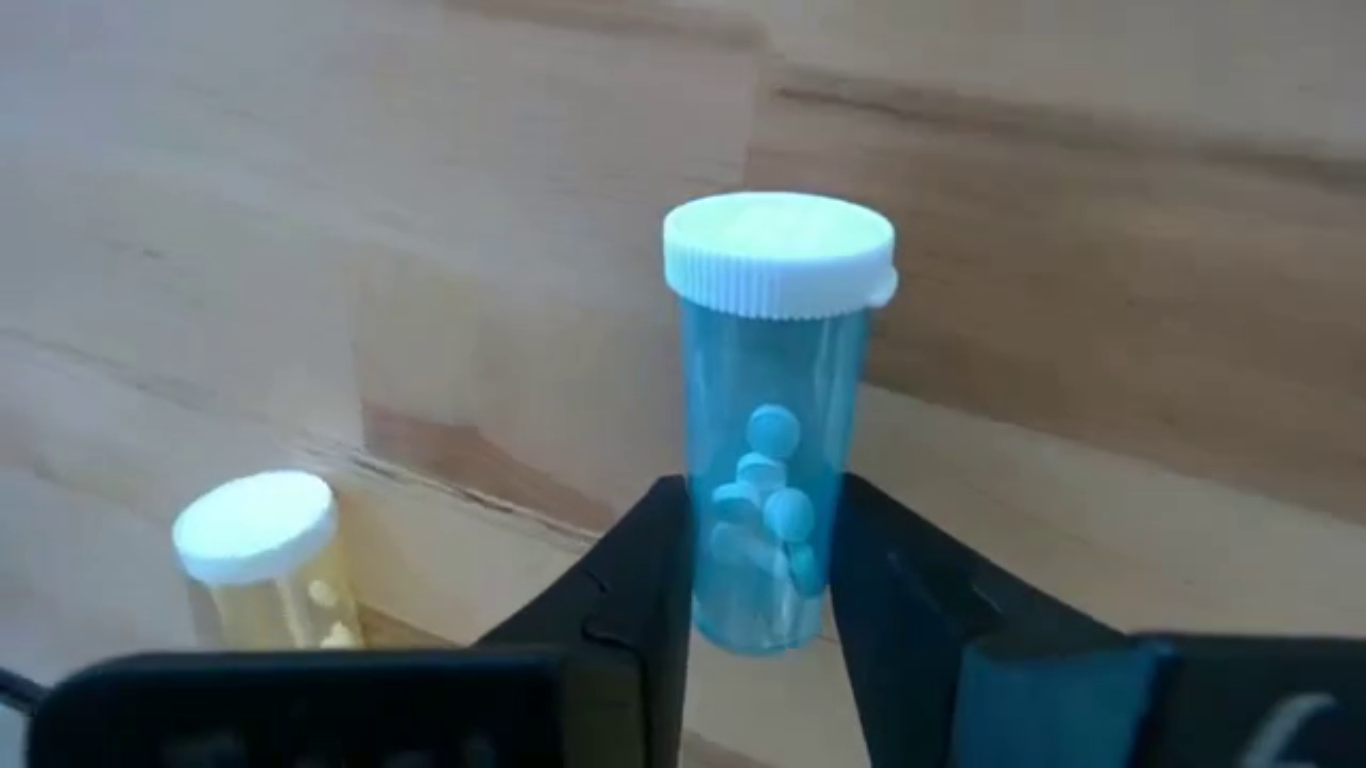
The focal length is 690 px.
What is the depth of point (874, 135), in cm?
8.9
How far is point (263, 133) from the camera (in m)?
0.12
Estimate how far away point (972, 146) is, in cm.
8.7
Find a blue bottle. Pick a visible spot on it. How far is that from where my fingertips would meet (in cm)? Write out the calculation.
Where the fingertips would meet: at (763, 502), depth ≈ 10.9 cm
Blue bottle: at (780, 274), depth ≈ 7.3 cm
Forward = object depth − fingertip depth = 7.3 − 10.9 = -3.6 cm
Right of the fingertips ≈ -0.2 cm
Down from the fingertips ≈ -3.0 cm
Distance = √(forward² + right² + down²) = √((-3.6)² + (-0.2)² + (-3.0)²) = 4.7 cm
